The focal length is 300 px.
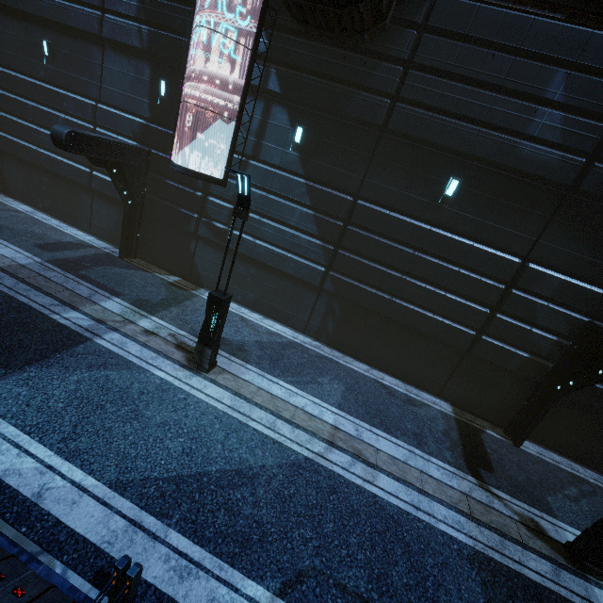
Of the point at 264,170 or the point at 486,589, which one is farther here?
the point at 264,170

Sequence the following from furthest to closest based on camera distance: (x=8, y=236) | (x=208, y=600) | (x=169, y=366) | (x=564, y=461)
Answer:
(x=8, y=236) → (x=564, y=461) → (x=169, y=366) → (x=208, y=600)

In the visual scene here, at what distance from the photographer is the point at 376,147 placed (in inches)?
418

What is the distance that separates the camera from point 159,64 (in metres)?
11.9

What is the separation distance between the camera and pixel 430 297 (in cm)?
1101

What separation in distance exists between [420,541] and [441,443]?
148 inches

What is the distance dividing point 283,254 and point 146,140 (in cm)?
758

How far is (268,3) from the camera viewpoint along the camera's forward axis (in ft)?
31.8

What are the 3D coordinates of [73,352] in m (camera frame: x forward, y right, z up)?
(7.93, -6.01, -1.35)

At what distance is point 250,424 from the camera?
774cm

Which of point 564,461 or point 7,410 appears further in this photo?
point 564,461

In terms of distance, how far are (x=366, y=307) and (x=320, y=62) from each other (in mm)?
8609

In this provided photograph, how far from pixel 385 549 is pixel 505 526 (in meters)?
3.74

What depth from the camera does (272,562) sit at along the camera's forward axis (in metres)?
5.20

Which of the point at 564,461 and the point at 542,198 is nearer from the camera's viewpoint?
the point at 542,198

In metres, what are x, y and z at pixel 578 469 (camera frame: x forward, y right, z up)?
(10.84, 9.98, -6.05)

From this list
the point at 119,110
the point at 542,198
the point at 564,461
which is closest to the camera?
the point at 542,198

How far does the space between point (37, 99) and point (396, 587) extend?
2161 cm

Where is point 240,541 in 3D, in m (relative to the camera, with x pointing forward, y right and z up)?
(5.33, -1.07, -4.24)

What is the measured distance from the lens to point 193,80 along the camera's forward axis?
38.2 ft

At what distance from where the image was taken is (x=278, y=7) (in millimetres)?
9977

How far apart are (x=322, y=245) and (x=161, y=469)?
8.70 m

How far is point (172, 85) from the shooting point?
470 inches
